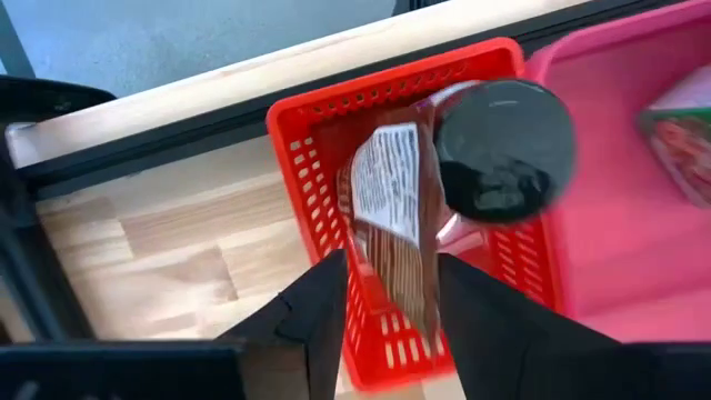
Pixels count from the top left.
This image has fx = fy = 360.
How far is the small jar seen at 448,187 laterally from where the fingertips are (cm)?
1.6 cm to the right
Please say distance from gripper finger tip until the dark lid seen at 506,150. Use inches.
1.9 in
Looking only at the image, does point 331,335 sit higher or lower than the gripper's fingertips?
lower
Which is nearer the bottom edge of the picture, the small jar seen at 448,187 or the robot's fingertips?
the robot's fingertips
